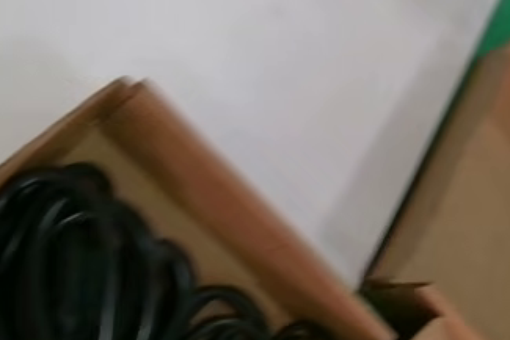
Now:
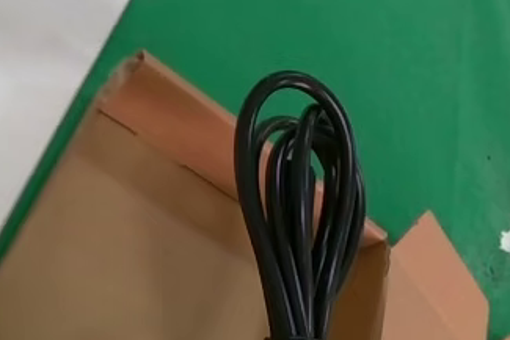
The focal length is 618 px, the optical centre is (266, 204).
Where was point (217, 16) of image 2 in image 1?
out of view
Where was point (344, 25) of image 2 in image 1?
out of view
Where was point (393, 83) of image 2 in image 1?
out of view
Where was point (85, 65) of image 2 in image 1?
[475, 37]
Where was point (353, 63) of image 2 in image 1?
out of view
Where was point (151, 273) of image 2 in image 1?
[499, 173]
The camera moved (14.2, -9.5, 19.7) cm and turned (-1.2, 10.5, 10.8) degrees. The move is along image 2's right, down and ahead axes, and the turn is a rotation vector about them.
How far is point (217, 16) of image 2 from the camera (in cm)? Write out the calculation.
Same point in image 1: out of view, so can't triangulate
Depth ≈ 39.7 cm
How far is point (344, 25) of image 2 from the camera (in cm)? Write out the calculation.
Same point in image 1: out of view, so can't triangulate
Depth ≈ 49.0 cm
